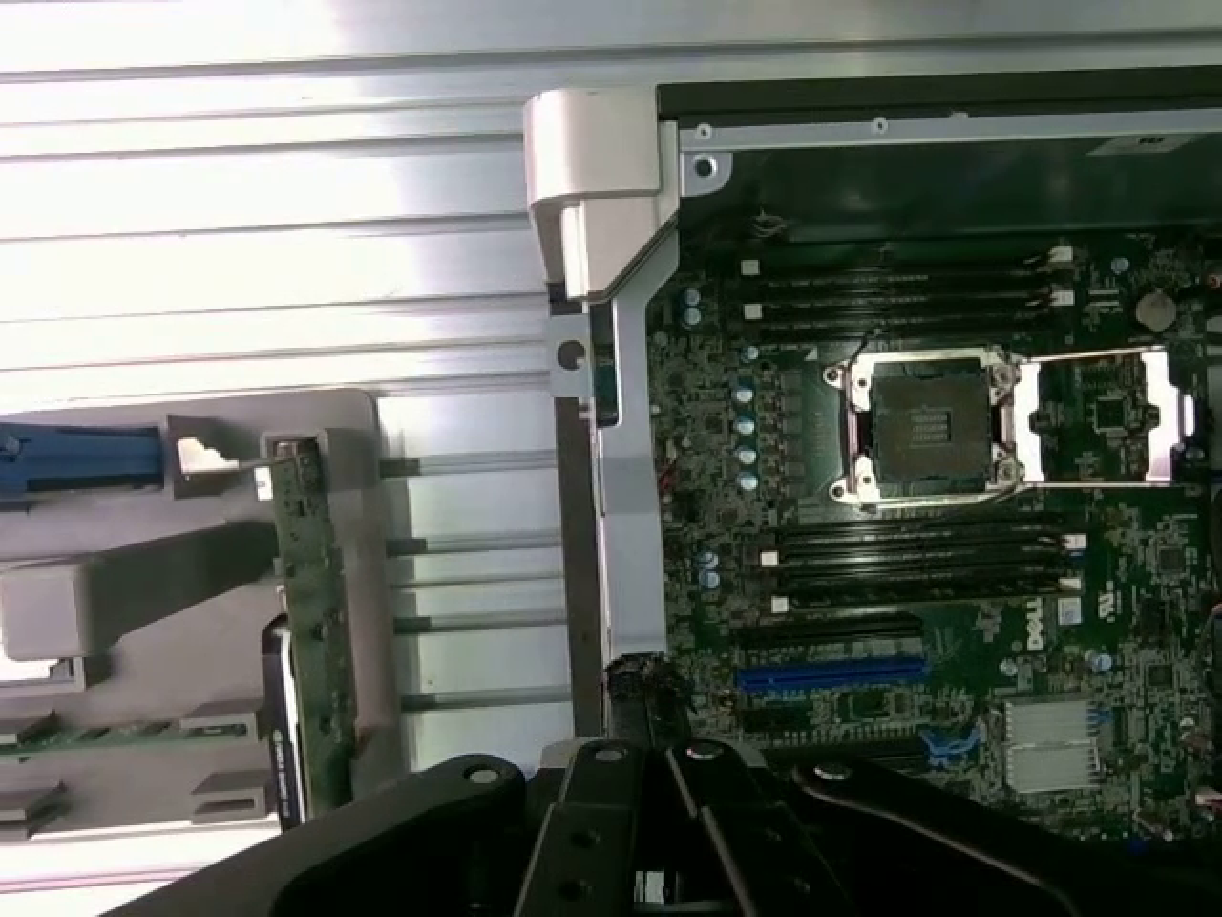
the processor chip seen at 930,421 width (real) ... 2.3 in
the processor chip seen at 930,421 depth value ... 14.2 in
